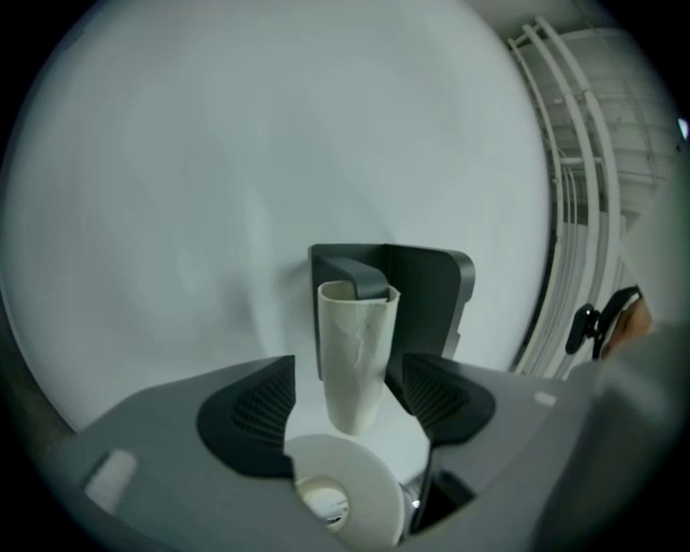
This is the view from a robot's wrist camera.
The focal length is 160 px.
### If you stretched a string from point (408, 175) straight to point (438, 340), how long would it be?
A) 13.3 inches
B) 3.0 inches
C) 6.3 inches
D) 27.9 inches
C)

### From where the camera is, is point (482, 306) the more distant one compared to point (212, 355)?
A) Yes
B) No
A)

### How far into the scene is point (438, 340), counting from the camera?
A) 4.2 inches
B) 2.7 inches
A)

### Judging from the image, how far is point (482, 306) from point (270, 253)?
A) 13.6 inches
B) 7.6 inches
A)

### depth check: point (408, 175) vs point (270, 253), which is farther
A) point (408, 175)
B) point (270, 253)
A)

### Which of these is closer to the viewer: point (387, 261) or point (405, 422)?
A) point (387, 261)
B) point (405, 422)
A)

